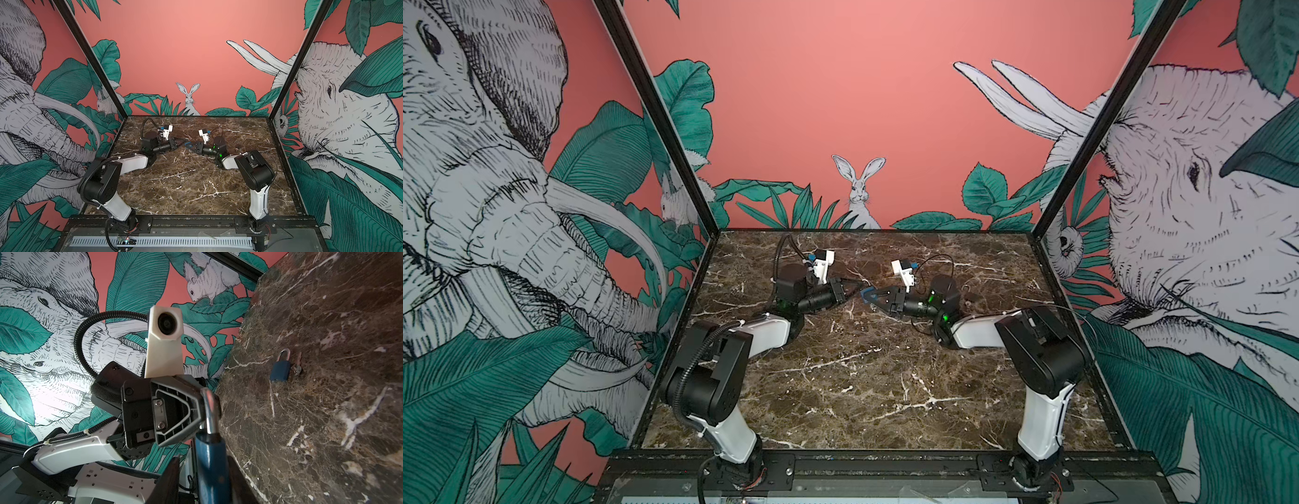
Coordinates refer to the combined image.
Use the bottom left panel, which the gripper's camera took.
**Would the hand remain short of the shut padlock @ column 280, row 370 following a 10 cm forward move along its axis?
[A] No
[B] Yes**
B

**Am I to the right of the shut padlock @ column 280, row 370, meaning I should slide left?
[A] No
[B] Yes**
A

